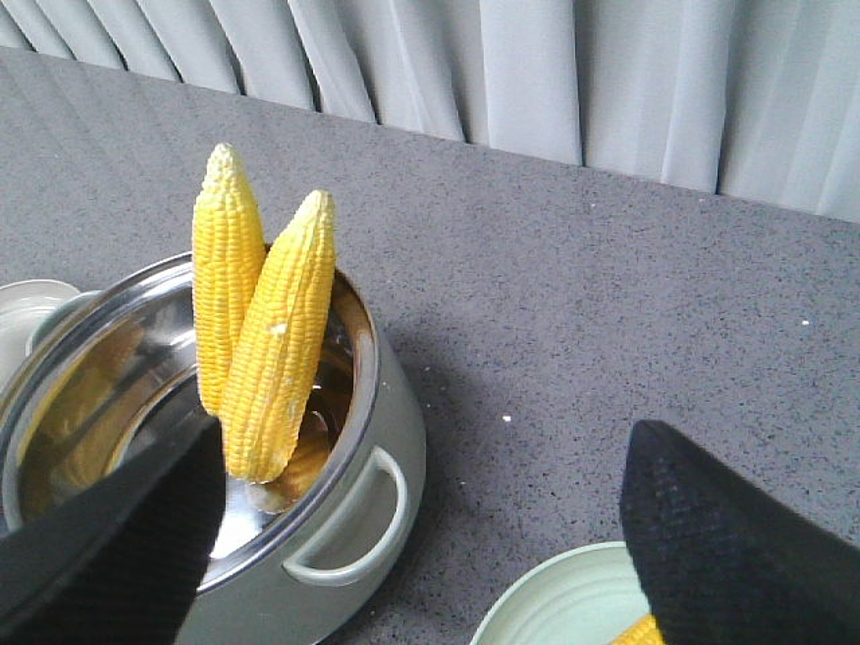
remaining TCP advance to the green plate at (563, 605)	18.9 centimeters
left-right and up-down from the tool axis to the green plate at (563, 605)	Right 7.7 centimeters, down 22.6 centimeters
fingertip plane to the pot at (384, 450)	19.9 centimeters
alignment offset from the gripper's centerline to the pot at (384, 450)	Left 2.2 centimeters, down 13.0 centimeters
